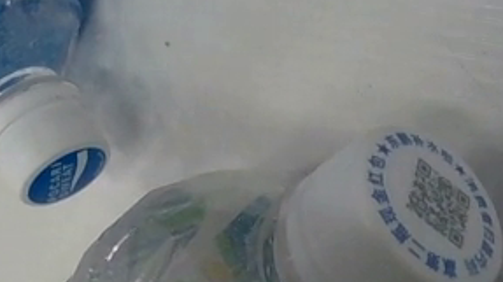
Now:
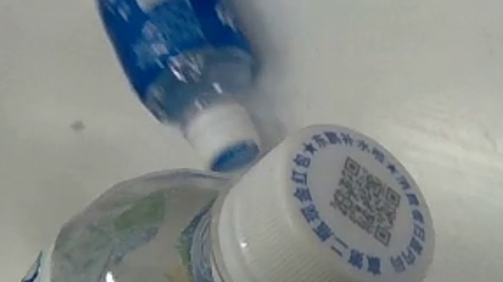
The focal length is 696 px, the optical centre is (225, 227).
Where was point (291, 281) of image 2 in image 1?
moved
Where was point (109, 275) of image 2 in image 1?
moved
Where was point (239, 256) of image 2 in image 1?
moved
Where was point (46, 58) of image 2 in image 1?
out of view
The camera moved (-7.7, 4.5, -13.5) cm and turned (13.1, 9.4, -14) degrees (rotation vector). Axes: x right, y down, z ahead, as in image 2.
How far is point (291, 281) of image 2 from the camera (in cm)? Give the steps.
Same point in image 1: it moved, so can't triangulate
Estimated depth ≈ 9.4 cm
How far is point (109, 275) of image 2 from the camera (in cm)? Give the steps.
Same point in image 1: it moved, so can't triangulate
Estimated depth ≈ 12.1 cm
